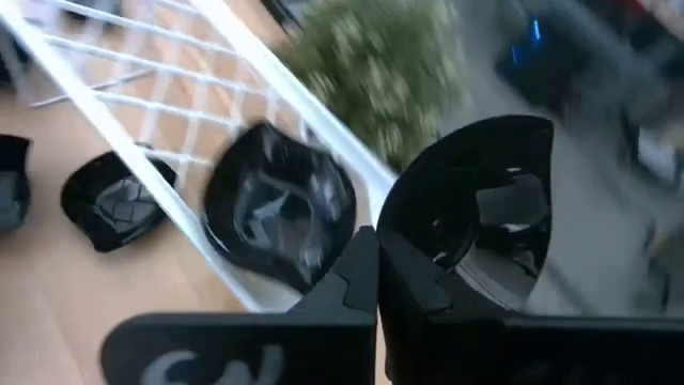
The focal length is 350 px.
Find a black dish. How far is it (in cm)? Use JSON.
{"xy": [276, 176], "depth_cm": 19.6}
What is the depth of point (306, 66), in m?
0.294
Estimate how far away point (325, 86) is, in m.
0.288
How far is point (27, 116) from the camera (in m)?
0.329
